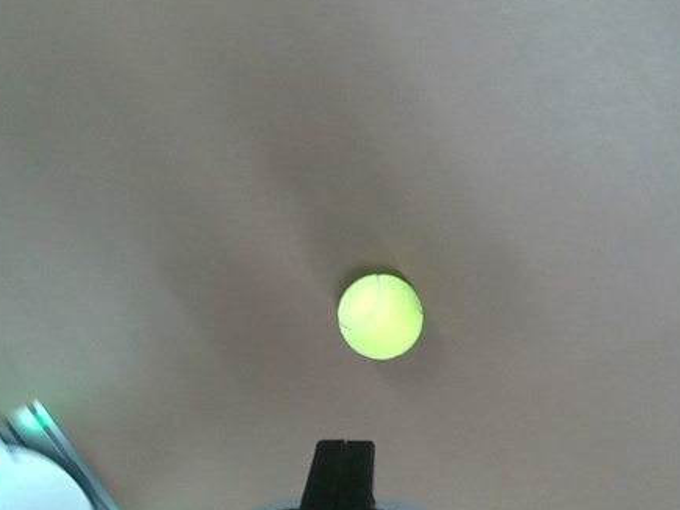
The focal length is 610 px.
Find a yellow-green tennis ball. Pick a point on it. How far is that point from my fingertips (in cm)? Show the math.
Where the fingertips would meet: at (343, 475), depth ~ 16.4 cm
Yellow-green tennis ball: at (382, 313), depth ~ 47.0 cm
Forward = object depth - fingertip depth = 47.0 - 16.4 = 30.6 cm
Right of the fingertips ~ 1.1 cm
Down from the fingertips ~ -1.0 cm
Distance = sqrt(forward**2 + right**2 + down**2) = sqrt(30.6**2 + 1.1**2 + (-1.0)**2) = 30.6 cm
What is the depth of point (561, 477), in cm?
54.9
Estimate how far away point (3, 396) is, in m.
0.60
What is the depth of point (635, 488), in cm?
54.2
